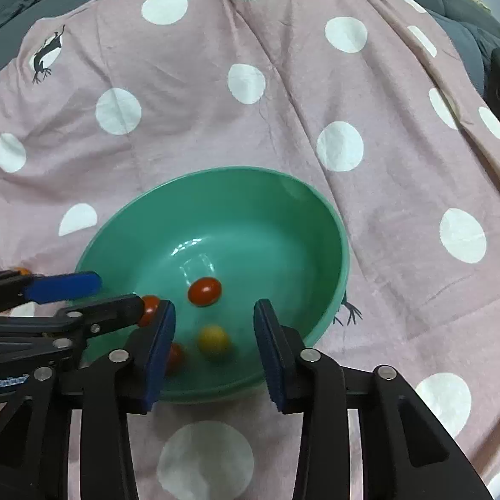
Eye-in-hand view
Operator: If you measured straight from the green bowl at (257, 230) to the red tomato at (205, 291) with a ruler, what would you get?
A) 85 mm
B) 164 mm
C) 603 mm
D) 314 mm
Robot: A
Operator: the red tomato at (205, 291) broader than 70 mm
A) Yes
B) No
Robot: B
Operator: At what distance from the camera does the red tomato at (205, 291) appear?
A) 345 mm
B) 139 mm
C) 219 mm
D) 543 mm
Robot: C
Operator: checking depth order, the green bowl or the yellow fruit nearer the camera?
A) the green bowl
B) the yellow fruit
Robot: B
